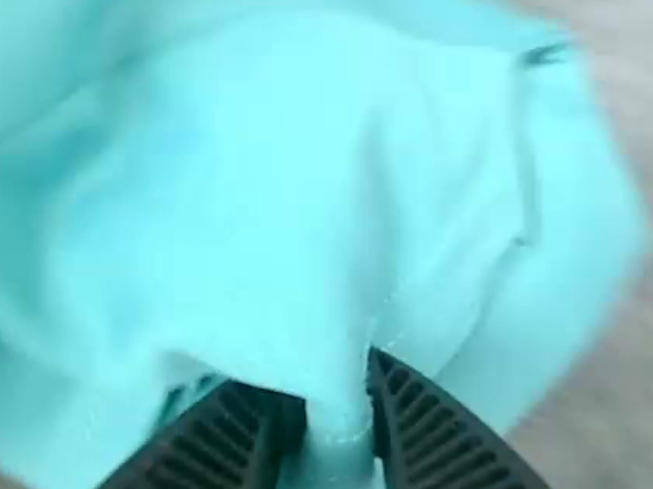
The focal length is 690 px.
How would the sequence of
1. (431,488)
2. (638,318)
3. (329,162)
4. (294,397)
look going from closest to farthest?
(431,488) < (294,397) < (329,162) < (638,318)

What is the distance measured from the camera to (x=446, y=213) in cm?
15.4

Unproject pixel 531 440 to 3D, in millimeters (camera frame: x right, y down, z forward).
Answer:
(58, 56, 193)

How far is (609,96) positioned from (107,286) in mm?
137

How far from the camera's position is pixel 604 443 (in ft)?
0.64

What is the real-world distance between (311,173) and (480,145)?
4.3 centimetres

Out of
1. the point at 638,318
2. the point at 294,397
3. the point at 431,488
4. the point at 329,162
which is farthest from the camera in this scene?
the point at 638,318

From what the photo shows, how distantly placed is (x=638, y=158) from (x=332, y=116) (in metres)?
0.10

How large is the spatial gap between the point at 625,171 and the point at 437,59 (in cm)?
7.0

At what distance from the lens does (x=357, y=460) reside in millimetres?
117

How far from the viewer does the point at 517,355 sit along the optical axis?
0.562 ft

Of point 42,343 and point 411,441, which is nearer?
point 411,441

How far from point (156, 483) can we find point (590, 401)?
14.1cm

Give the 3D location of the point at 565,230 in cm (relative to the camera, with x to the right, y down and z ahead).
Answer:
(5.9, -0.3, 16.6)

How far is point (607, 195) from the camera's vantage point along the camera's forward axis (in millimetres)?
171

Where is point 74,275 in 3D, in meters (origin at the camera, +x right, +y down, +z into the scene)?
(-0.046, 0.006, 0.132)

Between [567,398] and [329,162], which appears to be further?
[567,398]

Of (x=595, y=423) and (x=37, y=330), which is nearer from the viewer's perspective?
(x=37, y=330)

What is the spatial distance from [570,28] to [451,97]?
5.2 cm

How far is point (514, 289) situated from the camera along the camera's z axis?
0.540ft

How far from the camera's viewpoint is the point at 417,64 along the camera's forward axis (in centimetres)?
15.4

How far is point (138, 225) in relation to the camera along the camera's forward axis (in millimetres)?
132

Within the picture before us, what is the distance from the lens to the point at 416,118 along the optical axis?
0.497 feet
